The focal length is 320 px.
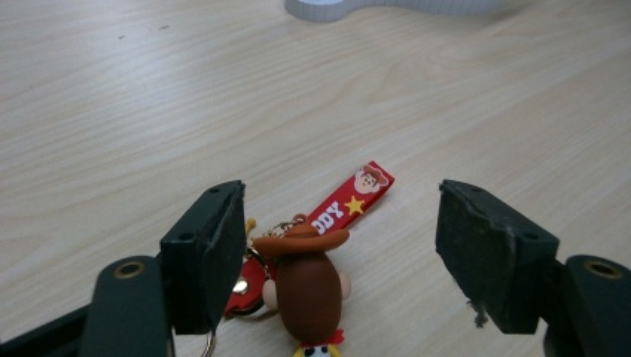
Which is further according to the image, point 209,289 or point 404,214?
point 404,214

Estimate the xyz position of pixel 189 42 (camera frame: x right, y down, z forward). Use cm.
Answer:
(-9.9, -10.7, 25.1)

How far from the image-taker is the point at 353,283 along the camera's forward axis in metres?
0.152

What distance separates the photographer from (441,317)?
146 millimetres

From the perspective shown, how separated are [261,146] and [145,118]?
0.077m

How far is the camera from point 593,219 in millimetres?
182

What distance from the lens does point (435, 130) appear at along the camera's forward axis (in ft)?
0.702

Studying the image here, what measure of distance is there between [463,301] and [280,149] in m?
0.126

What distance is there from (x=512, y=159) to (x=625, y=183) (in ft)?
0.227

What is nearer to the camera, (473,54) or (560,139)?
(560,139)

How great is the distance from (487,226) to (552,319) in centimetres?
2.1

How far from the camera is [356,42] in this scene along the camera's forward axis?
0.265 metres

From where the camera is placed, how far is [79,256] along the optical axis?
150mm

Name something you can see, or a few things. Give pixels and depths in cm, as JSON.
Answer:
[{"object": "red strap", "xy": [350, 201], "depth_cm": 16.5}, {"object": "cowboy figure keychain", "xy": [310, 286], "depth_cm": 12.2}]

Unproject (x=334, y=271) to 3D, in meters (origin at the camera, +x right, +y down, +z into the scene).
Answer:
(0.007, 0.037, 0.130)

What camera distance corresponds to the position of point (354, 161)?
7.62 inches

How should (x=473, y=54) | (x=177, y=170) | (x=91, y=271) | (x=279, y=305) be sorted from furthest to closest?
(x=473, y=54)
(x=177, y=170)
(x=91, y=271)
(x=279, y=305)

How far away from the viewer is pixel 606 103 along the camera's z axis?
0.798 feet
